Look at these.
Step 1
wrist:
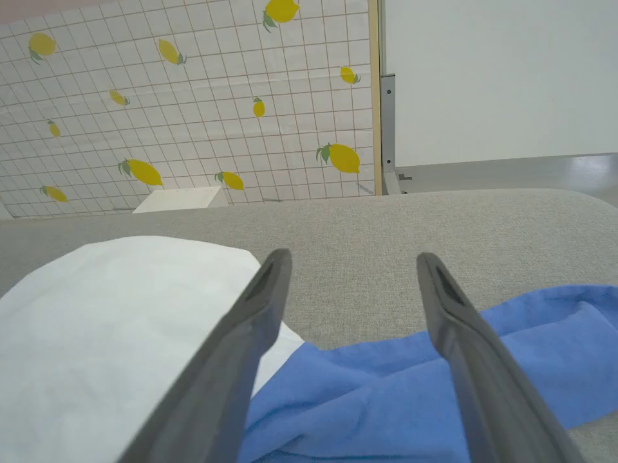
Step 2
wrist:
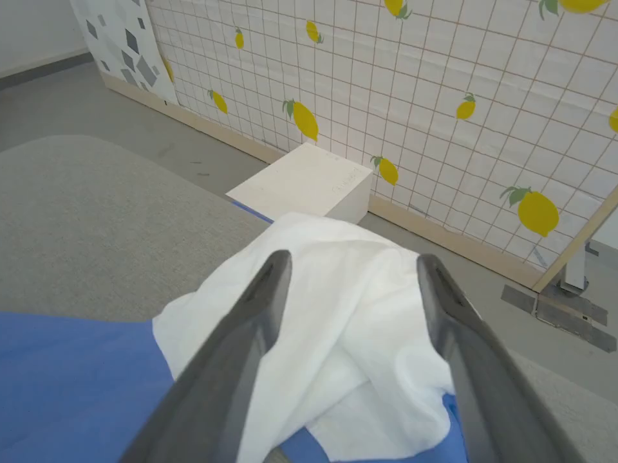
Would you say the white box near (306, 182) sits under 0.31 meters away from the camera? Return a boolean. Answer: False
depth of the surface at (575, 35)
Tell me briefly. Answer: That's 0.409 meters.
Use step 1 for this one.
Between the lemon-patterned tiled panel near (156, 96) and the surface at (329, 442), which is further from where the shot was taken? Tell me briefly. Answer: The lemon-patterned tiled panel near (156, 96) is further away.
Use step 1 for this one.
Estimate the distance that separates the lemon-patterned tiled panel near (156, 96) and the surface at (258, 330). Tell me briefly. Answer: They're about 0.923 meters apart.
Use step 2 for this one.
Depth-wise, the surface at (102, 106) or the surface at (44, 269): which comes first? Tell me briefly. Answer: Closer: the surface at (44, 269)
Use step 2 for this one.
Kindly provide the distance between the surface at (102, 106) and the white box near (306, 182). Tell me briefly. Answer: Just about 1.083 meters.
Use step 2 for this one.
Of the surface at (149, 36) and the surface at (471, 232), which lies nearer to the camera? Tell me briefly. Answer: The surface at (471, 232) is in front.
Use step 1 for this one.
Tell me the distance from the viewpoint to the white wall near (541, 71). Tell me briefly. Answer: Maybe 0.802 meters.
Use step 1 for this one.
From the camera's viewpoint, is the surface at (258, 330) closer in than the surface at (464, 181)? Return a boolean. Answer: True
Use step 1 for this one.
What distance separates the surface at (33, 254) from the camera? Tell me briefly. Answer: 0.400 meters from the camera.
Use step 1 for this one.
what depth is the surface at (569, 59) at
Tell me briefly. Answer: 0.772 meters, roughly.
